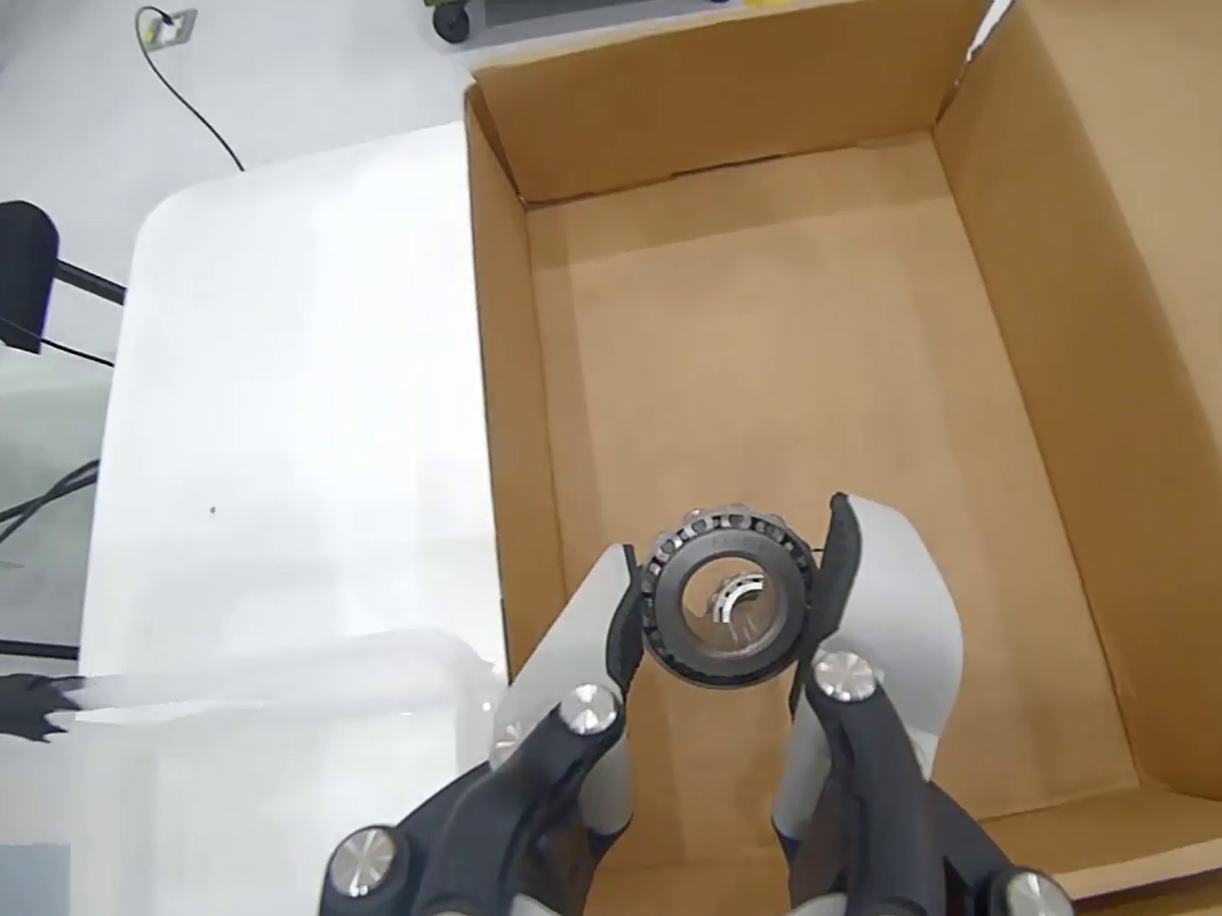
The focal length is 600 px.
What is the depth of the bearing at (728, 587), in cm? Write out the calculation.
Actual size ≈ 3.6 cm
Opposite edges: (725, 510), (733, 688)
Size in pixels = sqrt((733 - 725)^2 + (688 - 510)^2) = 178 px
Distance = focal length * actual size / size in pixels = 600 * 3.6 / 178 = 12.1 cm
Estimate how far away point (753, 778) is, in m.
0.216
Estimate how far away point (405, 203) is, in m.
0.292
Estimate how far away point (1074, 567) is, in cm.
22.1
